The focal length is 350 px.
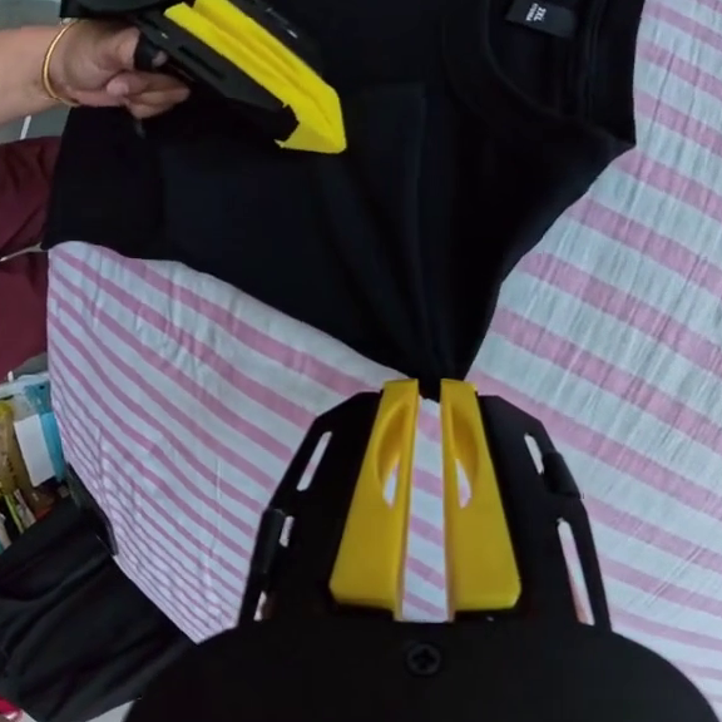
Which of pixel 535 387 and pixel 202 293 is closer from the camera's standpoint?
pixel 535 387

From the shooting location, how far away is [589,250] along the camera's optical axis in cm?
18.7

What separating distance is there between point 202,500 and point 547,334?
1.408ft

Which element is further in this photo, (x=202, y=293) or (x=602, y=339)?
(x=202, y=293)

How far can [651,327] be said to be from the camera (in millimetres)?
173

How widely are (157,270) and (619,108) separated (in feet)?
1.501

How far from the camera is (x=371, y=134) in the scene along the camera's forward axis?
0.229 m

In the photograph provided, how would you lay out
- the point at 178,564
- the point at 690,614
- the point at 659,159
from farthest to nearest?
the point at 178,564 > the point at 690,614 > the point at 659,159

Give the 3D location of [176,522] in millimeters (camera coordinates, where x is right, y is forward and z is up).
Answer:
(-278, 446, -224)

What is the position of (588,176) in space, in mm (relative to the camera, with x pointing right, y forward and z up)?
(122, 154, 108)

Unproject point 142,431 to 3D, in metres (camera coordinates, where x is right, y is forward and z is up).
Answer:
(-0.312, 0.445, -0.092)

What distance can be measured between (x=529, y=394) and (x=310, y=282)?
0.185m

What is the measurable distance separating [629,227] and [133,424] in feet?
1.963

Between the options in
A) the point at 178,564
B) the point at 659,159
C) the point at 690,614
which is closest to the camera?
the point at 659,159

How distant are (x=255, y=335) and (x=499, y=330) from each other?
211mm

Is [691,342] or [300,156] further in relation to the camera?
[300,156]

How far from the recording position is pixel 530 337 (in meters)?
0.214

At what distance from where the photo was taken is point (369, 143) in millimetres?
231

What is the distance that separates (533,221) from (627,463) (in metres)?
0.179

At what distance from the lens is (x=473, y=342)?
0.726 ft

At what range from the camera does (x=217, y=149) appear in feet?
0.965

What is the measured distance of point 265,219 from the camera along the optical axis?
28.2 centimetres

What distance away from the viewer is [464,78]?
0.193 metres
